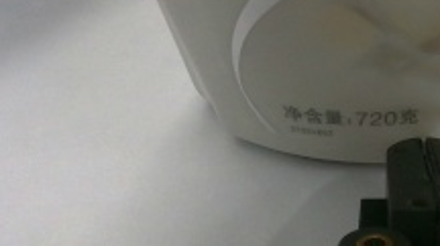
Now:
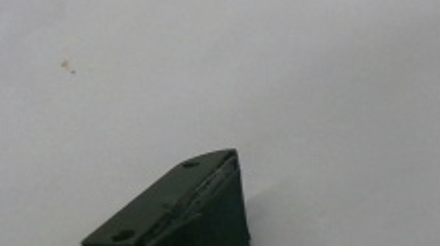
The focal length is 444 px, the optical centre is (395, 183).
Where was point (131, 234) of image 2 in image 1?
on the gripper
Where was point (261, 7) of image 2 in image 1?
out of view
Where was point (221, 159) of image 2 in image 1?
on the gripper
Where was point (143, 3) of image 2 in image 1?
out of view
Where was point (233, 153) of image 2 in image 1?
on the gripper
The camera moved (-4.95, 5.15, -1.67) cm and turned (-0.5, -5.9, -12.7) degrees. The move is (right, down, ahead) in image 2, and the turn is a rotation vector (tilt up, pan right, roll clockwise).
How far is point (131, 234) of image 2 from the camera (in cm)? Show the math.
Same point in image 1: it moves with the camera, so can't triangulate
Depth by eye ≈ 6.3 cm
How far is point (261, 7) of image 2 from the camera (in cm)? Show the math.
Same point in image 1: out of view, so can't triangulate
Depth by eye ≈ 13.1 cm
